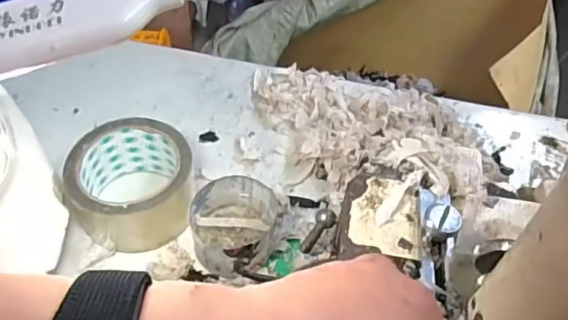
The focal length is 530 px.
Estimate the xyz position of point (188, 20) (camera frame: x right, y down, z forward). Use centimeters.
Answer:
(-29.7, -43.4, 164.7)

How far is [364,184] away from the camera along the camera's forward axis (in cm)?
33.0

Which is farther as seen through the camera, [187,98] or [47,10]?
[187,98]

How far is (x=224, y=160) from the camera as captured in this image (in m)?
0.513

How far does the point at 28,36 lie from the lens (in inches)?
6.90

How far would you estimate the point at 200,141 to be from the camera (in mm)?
530

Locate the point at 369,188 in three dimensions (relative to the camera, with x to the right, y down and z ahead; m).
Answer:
(0.053, 0.018, 0.327)

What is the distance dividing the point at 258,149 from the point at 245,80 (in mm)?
102

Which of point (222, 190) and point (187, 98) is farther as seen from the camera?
point (187, 98)

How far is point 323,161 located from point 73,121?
25.8 centimetres

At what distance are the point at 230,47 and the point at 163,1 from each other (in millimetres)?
695

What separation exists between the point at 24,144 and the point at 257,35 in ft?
1.638

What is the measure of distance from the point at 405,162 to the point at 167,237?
223mm

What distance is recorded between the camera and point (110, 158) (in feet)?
1.539

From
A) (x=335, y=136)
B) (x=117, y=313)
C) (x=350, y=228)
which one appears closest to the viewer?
(x=117, y=313)

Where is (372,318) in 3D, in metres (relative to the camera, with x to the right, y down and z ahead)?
(0.031, 0.055, 0.184)

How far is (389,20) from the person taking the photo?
1196 mm

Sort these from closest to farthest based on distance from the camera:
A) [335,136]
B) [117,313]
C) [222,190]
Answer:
[117,313] < [222,190] < [335,136]

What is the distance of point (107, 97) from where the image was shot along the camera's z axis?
21.97 inches

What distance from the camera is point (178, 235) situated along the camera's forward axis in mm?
460

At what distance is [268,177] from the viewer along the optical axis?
1.655ft

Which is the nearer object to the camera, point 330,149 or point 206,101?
point 330,149

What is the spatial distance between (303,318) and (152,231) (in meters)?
0.295
